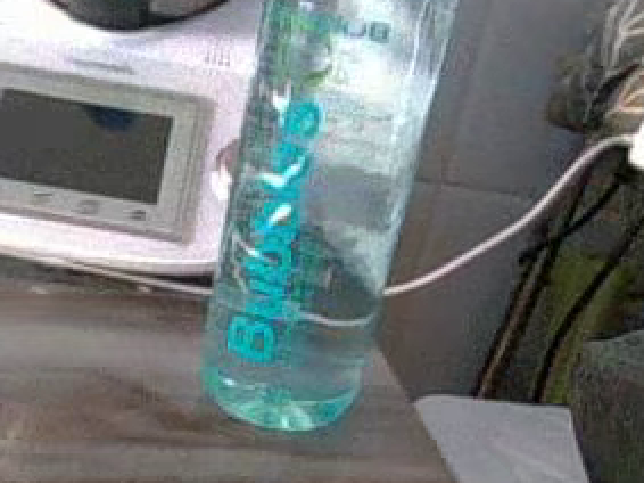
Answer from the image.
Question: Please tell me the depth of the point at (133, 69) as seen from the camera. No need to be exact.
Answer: ~504 mm.

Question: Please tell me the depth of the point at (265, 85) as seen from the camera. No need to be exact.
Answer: ~341 mm.

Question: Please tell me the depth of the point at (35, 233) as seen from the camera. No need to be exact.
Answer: ~452 mm.

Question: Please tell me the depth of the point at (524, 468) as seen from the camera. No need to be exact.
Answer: ~395 mm.

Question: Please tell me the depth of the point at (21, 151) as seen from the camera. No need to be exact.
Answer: ~469 mm.

